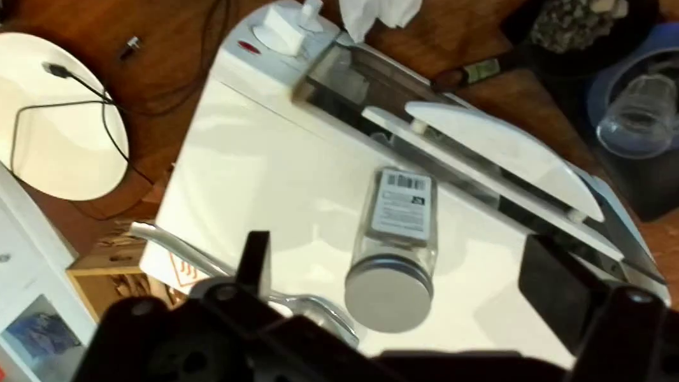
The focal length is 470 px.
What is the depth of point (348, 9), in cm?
40.8
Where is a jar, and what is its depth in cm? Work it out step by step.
Position in the image: (388, 281)
Edge pixels: (355, 242), (435, 259)
Span in the image = √((435 - 355)² + (259 - 242)²) = 82 px
Actual span ≈ 4.2 cm
Depth = focal length × actual span / span in the image = 470 × 4.2 / 82 = 24.1 cm
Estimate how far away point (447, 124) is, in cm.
29.1
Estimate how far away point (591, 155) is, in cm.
47.0
